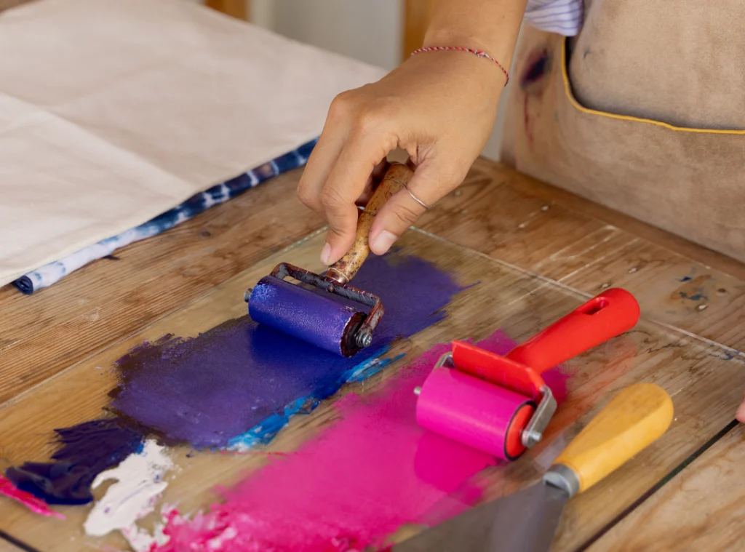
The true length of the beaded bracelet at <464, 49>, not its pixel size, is 0.064 meters.
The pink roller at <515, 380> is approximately 0.068 meters in width.
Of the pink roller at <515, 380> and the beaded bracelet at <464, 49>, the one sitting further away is the beaded bracelet.
